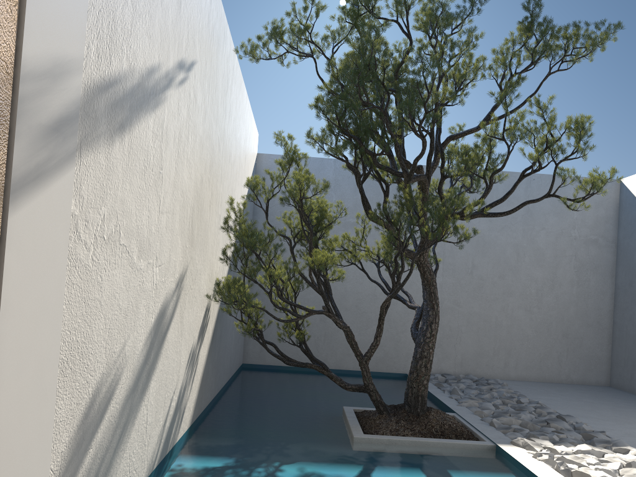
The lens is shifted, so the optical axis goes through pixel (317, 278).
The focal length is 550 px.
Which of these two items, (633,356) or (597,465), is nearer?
(597,465)

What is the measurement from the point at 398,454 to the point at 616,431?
2130mm

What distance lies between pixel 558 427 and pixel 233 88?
3.89 metres

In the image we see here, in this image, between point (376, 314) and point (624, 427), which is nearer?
point (624, 427)

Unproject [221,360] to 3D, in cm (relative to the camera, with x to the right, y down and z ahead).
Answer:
(-90, 77, 513)

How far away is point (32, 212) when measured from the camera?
4.64 ft

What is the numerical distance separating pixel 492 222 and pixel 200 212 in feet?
15.7

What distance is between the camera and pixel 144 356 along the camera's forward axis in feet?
8.35

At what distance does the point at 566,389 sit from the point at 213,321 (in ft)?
15.2

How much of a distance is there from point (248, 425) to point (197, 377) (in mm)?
551

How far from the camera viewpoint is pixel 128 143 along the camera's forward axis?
2129 millimetres

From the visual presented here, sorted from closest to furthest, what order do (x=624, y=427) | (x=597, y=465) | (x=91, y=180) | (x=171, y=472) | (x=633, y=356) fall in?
(x=91, y=180)
(x=171, y=472)
(x=597, y=465)
(x=624, y=427)
(x=633, y=356)

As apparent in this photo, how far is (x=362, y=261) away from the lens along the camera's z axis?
7.20 meters

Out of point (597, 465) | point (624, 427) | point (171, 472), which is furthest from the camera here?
point (624, 427)

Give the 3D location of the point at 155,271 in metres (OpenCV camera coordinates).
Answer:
(-0.78, -0.03, 2.64)

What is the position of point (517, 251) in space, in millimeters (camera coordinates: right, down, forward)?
(2642, -351, 7269)

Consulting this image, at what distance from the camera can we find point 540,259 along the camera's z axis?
23.9ft

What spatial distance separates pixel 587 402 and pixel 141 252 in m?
5.22

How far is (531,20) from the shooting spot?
12.5ft

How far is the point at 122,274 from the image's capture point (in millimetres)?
2160

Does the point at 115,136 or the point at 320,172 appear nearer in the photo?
the point at 115,136

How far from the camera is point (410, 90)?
124 inches

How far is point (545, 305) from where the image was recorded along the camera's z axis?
726cm
